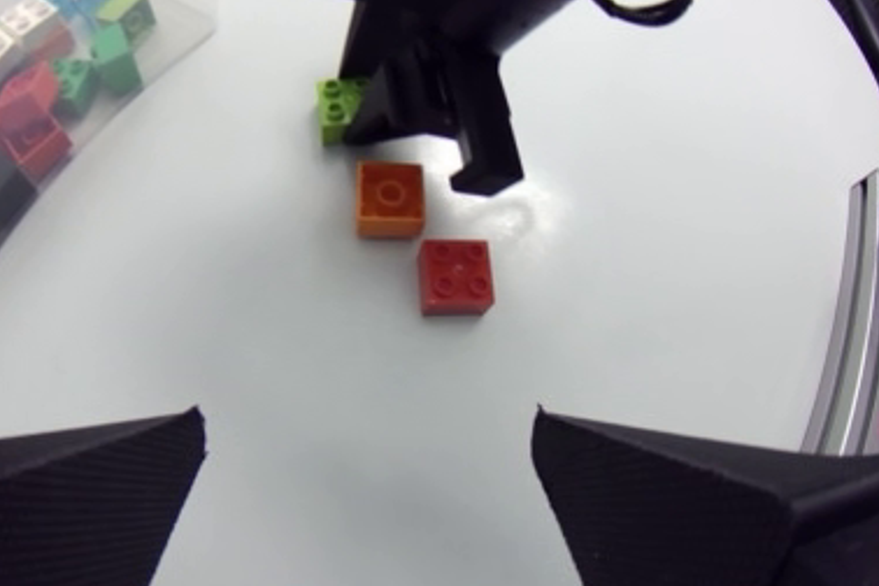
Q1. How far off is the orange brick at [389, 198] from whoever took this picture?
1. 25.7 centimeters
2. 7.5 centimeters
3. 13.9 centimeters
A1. 1

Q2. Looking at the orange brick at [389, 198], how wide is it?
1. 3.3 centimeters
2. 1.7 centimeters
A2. 1

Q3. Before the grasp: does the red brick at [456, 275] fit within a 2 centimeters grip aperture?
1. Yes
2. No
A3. 2

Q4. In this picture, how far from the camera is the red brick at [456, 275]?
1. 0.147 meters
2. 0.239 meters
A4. 2

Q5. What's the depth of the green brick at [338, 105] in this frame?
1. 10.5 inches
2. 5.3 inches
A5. 1

